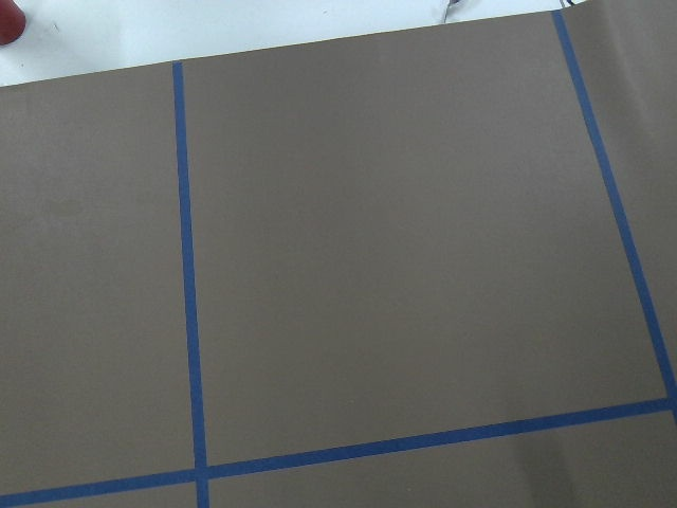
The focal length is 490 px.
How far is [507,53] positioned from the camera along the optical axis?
0.501m

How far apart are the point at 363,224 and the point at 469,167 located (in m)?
0.116

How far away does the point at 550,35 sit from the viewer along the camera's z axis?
1.657ft

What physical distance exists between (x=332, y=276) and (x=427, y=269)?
0.283 ft

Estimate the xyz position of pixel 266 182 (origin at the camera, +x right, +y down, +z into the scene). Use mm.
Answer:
(-70, -71, 471)

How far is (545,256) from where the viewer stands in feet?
1.459

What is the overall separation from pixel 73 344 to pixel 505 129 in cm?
44.7

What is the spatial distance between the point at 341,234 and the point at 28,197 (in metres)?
0.305

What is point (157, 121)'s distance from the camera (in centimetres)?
49.2

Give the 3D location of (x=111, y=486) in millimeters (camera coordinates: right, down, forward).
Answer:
(-187, 189, 404)

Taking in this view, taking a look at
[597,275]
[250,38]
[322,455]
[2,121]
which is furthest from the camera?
[250,38]

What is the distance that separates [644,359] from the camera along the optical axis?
41.8cm

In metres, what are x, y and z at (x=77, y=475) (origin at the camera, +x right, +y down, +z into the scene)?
(-0.217, 0.181, 0.406)

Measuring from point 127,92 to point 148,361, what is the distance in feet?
0.896

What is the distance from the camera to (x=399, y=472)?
1.315 feet

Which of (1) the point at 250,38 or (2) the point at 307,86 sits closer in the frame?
(2) the point at 307,86

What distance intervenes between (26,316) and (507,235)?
1.450ft

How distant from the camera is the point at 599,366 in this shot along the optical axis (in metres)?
0.418

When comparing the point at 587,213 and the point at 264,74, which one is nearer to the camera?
the point at 587,213

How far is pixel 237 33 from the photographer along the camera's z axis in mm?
636

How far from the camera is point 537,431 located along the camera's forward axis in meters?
0.406

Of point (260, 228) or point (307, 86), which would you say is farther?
point (307, 86)

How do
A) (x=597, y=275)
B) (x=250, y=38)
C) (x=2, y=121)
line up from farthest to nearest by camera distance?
1. (x=250, y=38)
2. (x=2, y=121)
3. (x=597, y=275)
